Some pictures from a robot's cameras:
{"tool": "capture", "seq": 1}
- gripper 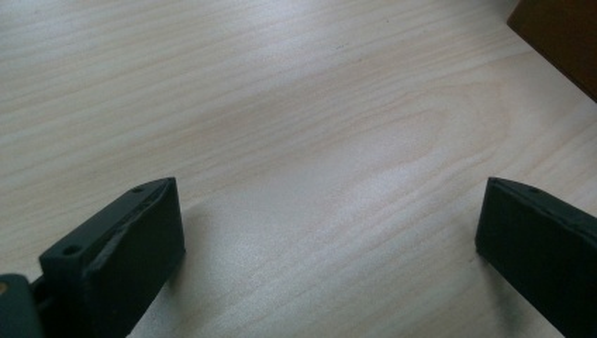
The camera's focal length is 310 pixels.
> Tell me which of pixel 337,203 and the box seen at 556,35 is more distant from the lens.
the box seen at 556,35
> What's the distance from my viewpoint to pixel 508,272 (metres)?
0.08 m
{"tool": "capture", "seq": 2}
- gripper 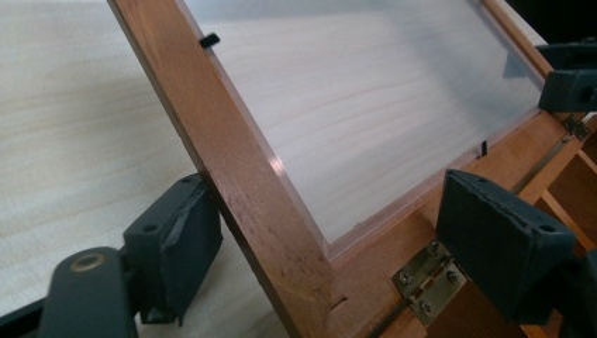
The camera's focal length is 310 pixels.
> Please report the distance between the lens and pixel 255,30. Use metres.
0.19 m
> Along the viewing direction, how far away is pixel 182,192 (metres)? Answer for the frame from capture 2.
0.08 m
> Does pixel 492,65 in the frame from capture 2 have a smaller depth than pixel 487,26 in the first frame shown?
no
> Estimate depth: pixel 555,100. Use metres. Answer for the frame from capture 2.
0.18 m
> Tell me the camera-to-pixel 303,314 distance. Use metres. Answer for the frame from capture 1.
0.09 m
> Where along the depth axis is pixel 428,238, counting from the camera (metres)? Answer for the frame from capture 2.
0.09 m
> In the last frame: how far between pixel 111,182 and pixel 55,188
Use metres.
0.02 m
